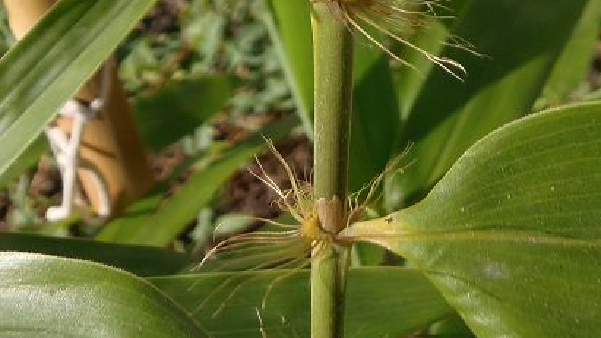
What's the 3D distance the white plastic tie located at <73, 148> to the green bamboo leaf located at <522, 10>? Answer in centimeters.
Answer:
Best guess: 12.9 centimeters.
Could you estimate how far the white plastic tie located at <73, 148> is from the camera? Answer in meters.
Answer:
About 0.544 meters.
